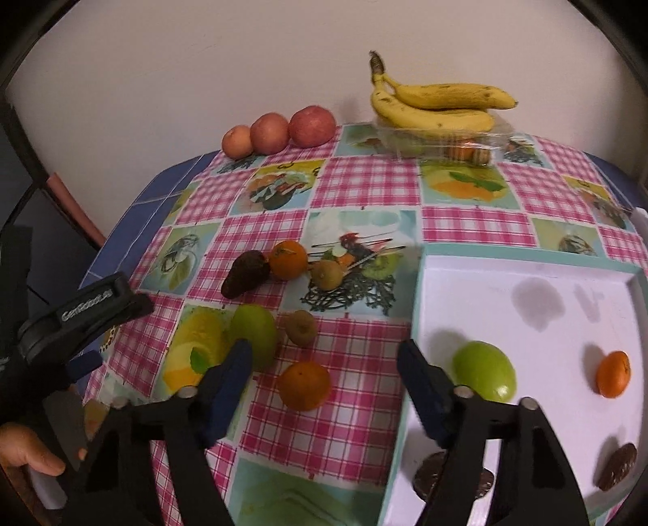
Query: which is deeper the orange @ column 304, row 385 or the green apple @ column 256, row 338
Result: green apple
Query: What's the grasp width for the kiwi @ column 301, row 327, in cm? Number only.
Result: 2.6
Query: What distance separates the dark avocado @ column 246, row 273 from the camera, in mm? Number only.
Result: 218
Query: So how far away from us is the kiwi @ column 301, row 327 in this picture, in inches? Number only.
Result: 7.1
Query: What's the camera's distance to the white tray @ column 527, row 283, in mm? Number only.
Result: 162
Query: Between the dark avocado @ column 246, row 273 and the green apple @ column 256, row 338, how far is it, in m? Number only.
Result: 0.069
